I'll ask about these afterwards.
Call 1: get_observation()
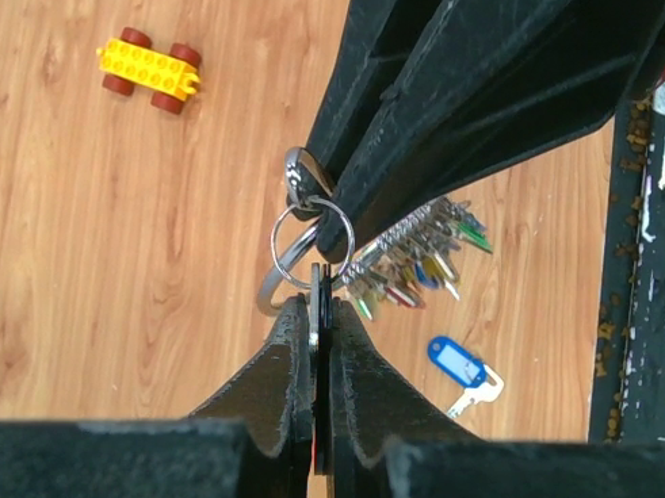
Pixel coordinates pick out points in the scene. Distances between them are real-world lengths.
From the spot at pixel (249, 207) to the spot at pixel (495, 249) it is 21.2 cm.
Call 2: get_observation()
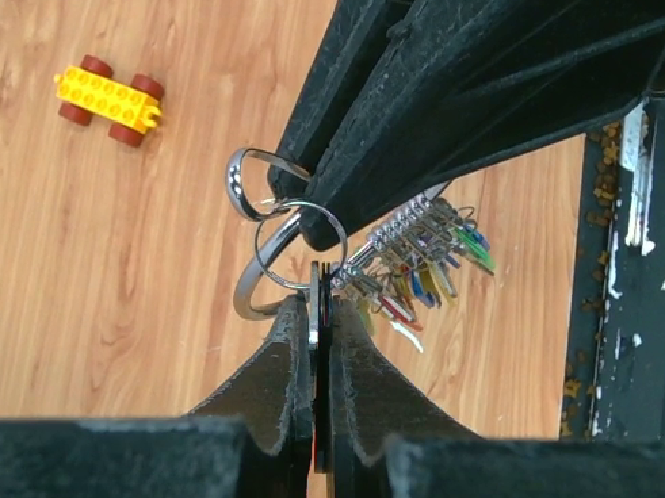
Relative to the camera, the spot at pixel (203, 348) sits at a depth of 48.1 cm.
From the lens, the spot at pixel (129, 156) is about 53.1 cm away.
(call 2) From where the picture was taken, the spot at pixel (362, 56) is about 10.4 cm away.
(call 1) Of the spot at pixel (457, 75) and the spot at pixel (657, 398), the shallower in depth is the spot at pixel (457, 75).
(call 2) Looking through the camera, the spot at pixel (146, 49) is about 54.3 cm away.
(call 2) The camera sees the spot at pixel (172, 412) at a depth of 48.1 cm.
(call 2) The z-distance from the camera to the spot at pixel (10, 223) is 56.2 cm.
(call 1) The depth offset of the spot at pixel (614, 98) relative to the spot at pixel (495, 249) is -30.4 cm.
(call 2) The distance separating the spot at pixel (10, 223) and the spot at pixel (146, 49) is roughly 21.5 cm.
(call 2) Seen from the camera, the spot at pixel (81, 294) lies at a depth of 52.4 cm.
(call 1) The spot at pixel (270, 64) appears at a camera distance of 52.1 cm.
